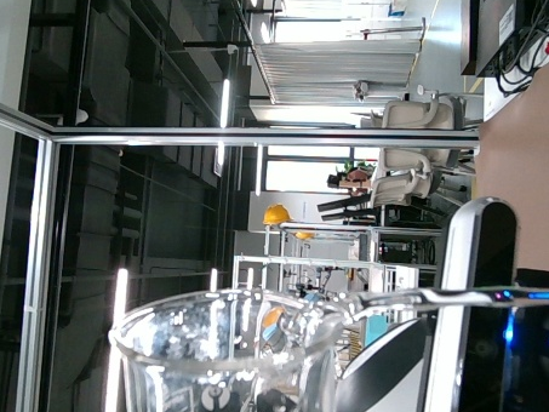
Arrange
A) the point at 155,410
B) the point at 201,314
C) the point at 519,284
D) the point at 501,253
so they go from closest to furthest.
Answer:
1. the point at 155,410
2. the point at 201,314
3. the point at 501,253
4. the point at 519,284

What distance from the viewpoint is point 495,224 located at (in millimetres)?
231

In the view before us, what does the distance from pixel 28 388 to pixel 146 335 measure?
1302 millimetres

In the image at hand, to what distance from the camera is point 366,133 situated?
45.98 inches

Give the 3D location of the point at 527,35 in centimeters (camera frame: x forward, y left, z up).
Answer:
(84.3, -45.9, 30.8)

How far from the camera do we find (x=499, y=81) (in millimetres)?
959

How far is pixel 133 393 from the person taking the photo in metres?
0.097

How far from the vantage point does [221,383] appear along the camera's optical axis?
3.66 inches

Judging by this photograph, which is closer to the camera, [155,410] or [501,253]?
[155,410]

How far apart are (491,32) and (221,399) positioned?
106.9 cm

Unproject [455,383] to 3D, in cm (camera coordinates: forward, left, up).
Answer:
(21.7, -8.6, -8.4)

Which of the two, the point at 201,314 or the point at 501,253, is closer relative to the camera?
the point at 201,314

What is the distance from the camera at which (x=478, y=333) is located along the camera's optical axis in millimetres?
221

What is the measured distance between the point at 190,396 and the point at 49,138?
129.7cm

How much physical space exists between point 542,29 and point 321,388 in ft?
2.808

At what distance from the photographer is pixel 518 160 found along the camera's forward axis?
2.935 feet

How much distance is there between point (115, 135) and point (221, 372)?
1.241 meters

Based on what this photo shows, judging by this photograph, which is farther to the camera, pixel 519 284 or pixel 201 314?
pixel 519 284

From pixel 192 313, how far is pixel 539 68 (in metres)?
0.886

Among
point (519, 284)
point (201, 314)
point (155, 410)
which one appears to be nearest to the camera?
point (155, 410)

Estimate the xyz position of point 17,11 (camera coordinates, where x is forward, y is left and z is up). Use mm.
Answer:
(2586, 1393, 1055)

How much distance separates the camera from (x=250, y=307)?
5.25 inches

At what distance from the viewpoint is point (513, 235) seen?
0.232 meters
